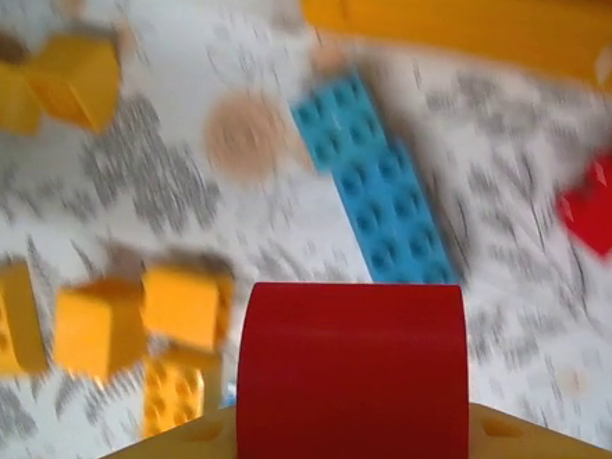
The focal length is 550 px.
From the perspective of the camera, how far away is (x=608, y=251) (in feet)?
0.572

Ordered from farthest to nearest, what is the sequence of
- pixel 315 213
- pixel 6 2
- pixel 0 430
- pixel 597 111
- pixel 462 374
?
pixel 0 430
pixel 6 2
pixel 315 213
pixel 597 111
pixel 462 374

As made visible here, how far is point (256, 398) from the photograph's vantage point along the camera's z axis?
0.246ft

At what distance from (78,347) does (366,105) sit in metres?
0.173

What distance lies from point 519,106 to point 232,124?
0.125 m

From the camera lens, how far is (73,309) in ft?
0.846

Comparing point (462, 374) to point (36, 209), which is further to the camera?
point (36, 209)

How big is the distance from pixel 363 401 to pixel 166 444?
0.029m

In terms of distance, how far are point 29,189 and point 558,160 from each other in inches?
10.34

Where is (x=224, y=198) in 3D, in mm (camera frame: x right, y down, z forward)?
(-38, -15, 258)

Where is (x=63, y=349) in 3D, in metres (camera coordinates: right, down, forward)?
(-0.114, 0.057, 0.264)

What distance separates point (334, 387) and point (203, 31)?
21.6 cm

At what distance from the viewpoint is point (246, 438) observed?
7.6 cm

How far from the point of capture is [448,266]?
206 mm

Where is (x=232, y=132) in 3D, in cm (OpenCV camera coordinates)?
(-3.3, -4.4, 25.2)

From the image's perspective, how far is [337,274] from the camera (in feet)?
0.799

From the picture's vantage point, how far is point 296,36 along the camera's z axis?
23.5 cm

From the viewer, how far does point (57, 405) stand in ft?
1.027

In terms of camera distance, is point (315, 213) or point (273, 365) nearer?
point (273, 365)

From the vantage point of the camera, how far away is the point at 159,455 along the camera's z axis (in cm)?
7.5

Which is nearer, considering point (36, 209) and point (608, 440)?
point (608, 440)

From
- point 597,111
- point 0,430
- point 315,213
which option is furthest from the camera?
point 0,430

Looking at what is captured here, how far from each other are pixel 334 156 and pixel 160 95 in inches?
3.94
